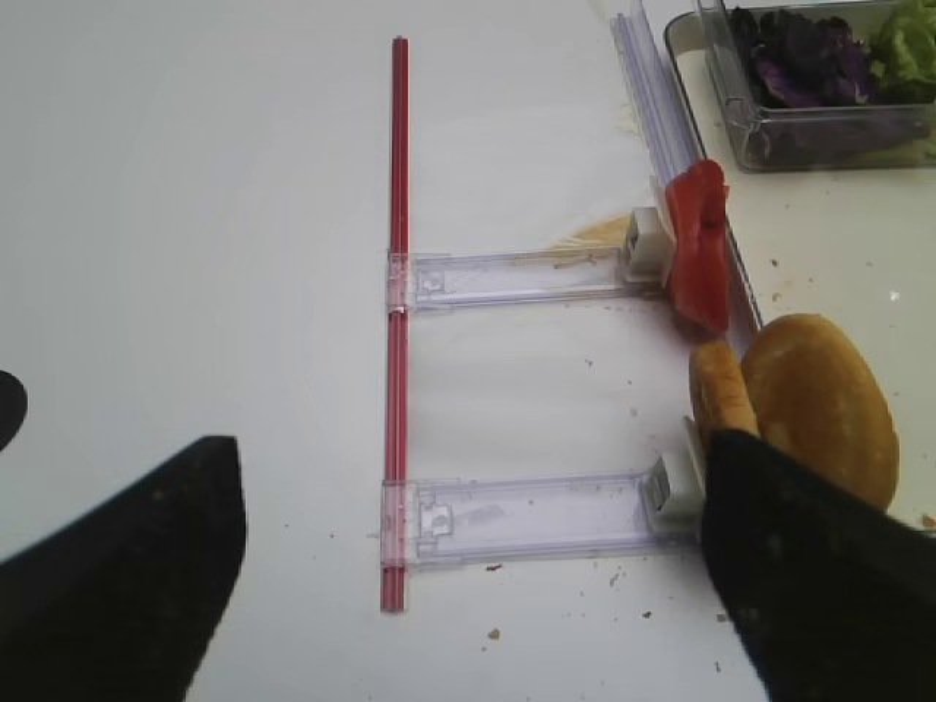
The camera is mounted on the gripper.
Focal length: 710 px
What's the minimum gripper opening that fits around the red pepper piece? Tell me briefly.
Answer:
Roughly 2.2 cm.
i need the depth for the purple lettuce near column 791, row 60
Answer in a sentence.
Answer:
Its depth is about 45.9 cm.
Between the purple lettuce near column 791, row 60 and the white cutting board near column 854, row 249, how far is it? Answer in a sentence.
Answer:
I'd say 13.6 cm.
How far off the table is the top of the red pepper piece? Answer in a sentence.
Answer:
Its top is 6.7 cm up.
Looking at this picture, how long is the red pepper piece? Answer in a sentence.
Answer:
It's about 8.0 cm long.
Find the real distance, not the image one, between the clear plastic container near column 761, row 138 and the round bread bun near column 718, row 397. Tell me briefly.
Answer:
Somewhere around 22.7 cm.
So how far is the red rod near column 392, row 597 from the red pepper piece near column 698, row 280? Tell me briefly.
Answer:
Roughly 20.3 cm in a straight line.
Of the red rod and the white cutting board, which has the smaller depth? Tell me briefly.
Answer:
Closer: the red rod
